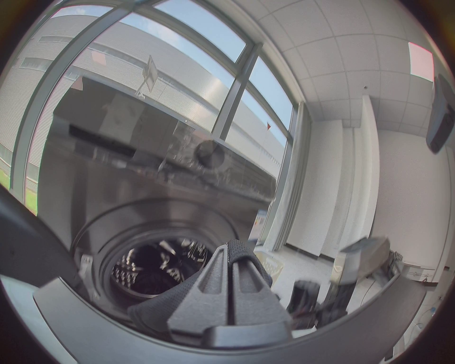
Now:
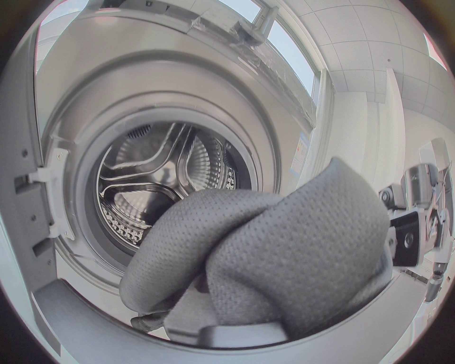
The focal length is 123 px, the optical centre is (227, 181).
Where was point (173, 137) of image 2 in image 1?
hidden
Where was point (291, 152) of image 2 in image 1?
[248, 228]
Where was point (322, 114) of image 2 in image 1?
[299, 145]
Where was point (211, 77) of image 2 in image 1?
[178, 204]
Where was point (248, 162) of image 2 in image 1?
[211, 248]
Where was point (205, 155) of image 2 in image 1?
hidden
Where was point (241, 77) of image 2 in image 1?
[201, 198]
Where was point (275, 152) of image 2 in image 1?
[232, 234]
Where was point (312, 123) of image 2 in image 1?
[270, 198]
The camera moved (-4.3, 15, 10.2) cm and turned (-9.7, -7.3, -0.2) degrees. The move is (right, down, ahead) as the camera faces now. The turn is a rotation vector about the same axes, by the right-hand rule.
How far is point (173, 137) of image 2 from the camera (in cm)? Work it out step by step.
Match in image 1: hidden, so can't triangulate
Depth by eye ≈ 38.6 cm
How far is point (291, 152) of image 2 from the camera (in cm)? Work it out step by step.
Match in image 1: (248, 228)
Lens distortion: too large to triangulate
Depth by eye ≈ 27.0 cm
